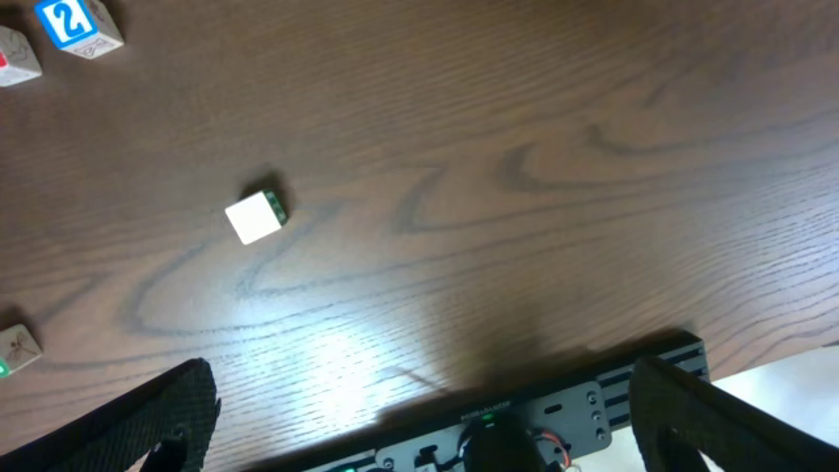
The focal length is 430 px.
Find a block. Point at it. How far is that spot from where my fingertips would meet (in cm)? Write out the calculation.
Where the fingertips would meet: pixel (414, 390), depth: about 9.5 cm
Block: pixel (257, 216), depth: about 30.6 cm
Ahead = object depth - fingertip depth = 30.6 - 9.5 = 21.1 cm
Right of the fingertips: about -11.3 cm
Down from the fingertips: about -4.7 cm
Total distance = sqrt(ahead^2 + right^2 + down^2) = sqrt(21.1^2 + (-11.3)^2 + (-4.7)^2) = 24.4 cm
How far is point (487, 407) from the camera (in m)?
0.361
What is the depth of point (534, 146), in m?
0.345
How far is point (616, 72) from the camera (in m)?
0.340
